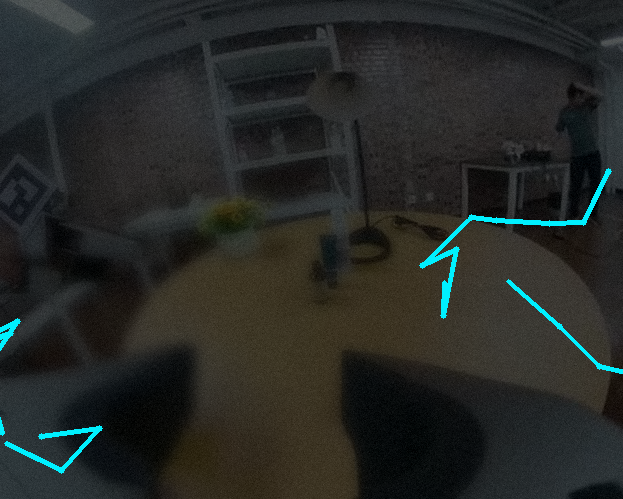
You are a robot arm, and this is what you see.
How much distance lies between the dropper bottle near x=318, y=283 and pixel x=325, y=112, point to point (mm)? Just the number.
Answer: 377
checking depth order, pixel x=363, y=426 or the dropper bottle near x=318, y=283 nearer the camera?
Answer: pixel x=363, y=426
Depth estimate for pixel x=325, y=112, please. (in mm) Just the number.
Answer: 500
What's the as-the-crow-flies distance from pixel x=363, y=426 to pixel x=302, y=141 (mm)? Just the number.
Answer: 2531
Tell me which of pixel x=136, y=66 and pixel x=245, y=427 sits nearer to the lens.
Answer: pixel x=245, y=427
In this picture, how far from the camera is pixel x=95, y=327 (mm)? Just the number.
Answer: 1578
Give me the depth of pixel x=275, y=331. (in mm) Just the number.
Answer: 393
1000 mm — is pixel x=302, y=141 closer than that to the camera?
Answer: no
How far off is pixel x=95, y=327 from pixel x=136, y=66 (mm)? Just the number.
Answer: 2723
